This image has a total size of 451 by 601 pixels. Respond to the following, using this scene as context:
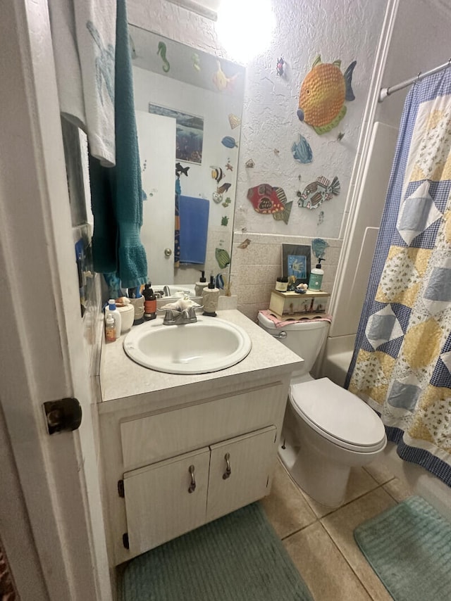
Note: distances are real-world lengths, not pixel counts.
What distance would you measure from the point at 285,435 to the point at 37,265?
154cm

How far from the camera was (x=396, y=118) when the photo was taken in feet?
4.49

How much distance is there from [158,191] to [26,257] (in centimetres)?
91

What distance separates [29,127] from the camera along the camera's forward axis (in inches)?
9.0

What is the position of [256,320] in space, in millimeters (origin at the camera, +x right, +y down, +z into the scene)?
(182, 117, 1461)

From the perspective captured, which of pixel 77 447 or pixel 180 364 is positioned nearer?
pixel 77 447

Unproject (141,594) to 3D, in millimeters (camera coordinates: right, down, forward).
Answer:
(-284, 994, 850)

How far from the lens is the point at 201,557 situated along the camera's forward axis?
0.96 metres

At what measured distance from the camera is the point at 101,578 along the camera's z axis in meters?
0.45

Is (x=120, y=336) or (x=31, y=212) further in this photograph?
(x=120, y=336)

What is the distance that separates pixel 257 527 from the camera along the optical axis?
1.06m

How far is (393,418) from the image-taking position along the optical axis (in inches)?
50.4

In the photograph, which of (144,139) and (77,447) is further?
(144,139)

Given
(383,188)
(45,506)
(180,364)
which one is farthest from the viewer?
(383,188)

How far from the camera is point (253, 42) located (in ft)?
3.39

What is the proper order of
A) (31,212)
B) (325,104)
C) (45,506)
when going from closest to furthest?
(31,212)
(45,506)
(325,104)

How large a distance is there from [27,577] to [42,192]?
0.51 meters

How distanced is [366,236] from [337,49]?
91cm

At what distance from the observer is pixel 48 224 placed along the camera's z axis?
0.85ft

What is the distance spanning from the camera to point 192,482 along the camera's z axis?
839 mm

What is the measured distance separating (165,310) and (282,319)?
61cm

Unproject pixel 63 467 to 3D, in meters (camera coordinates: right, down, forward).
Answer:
(-0.22, 0.22, 0.34)

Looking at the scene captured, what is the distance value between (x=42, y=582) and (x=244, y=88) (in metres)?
1.54
